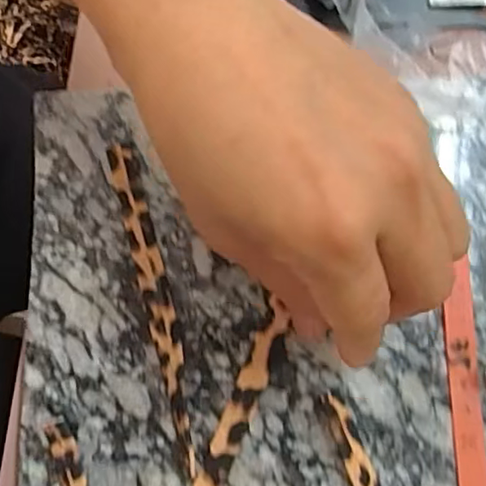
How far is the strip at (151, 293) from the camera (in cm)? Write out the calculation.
Edges: (115, 145), (197, 471)
Physical size ≈ 13.5 cm
Size in the image = sqrt((197 - 115)^2 + (471 - 145)^2) = 336 px
Focal length ≈ 550 px
Depth = focal length * physical size / size in the image = 550 * 13.5 / 336 = 22.1 cm
